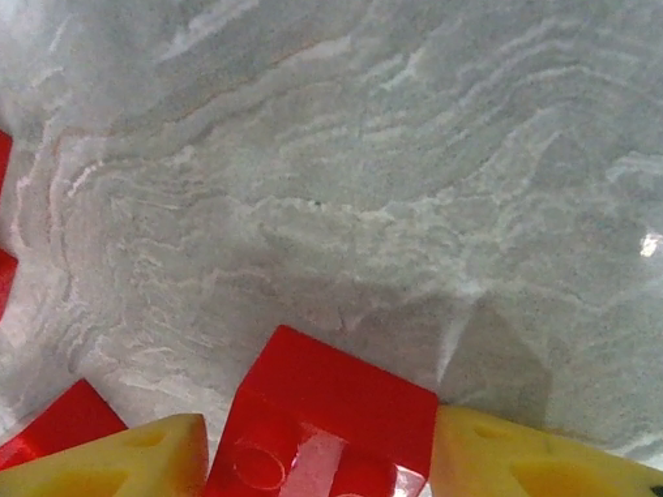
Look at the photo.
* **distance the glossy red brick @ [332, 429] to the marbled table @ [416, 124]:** 47 mm.
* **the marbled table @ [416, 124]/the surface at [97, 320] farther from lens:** The surface at [97, 320].
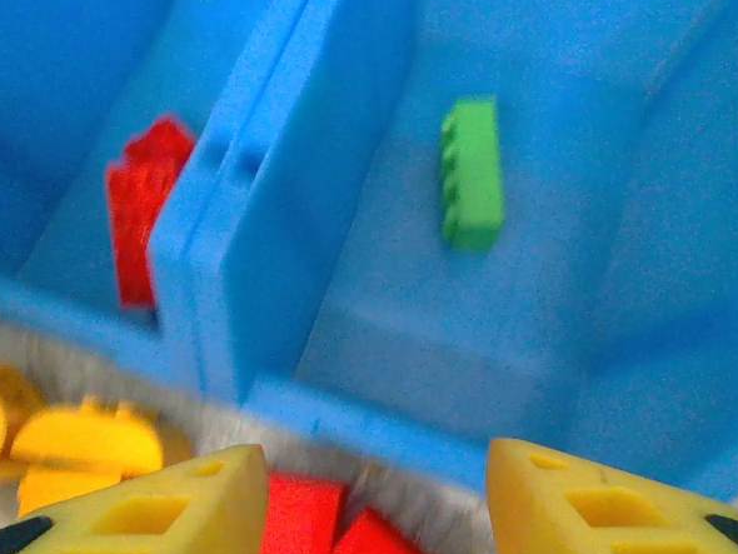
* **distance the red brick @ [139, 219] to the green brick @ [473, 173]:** 150 mm.
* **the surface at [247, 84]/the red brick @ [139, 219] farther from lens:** The red brick @ [139, 219].
